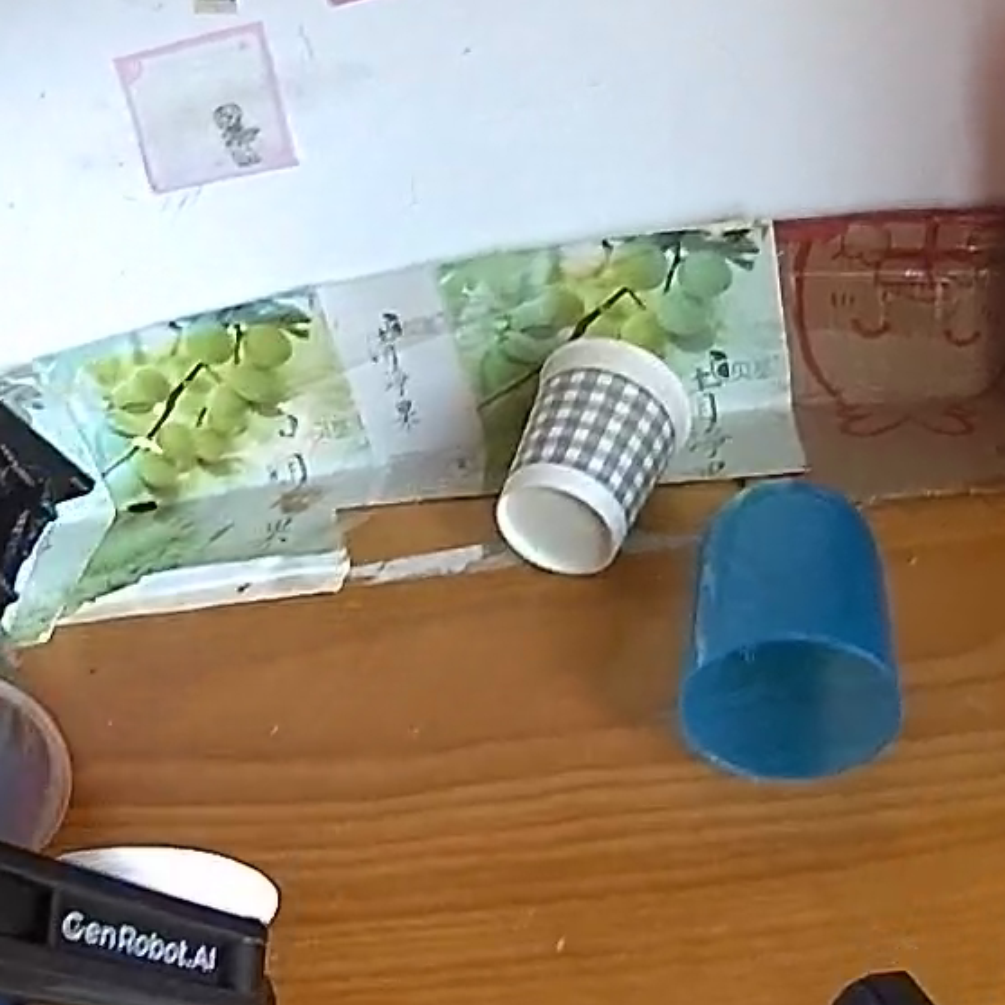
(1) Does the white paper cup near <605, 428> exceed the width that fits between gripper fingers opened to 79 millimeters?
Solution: No
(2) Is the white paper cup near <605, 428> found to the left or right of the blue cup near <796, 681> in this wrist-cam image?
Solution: Left
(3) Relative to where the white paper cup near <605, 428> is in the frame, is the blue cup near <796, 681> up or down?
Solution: Down
